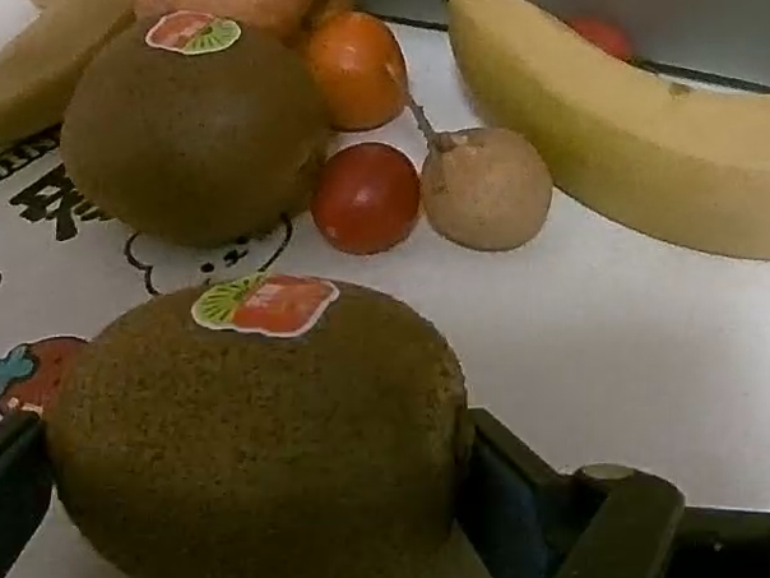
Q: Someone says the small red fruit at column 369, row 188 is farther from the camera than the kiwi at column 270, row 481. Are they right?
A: Yes
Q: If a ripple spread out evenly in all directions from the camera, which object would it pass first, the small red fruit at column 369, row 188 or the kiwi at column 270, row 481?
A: The kiwi
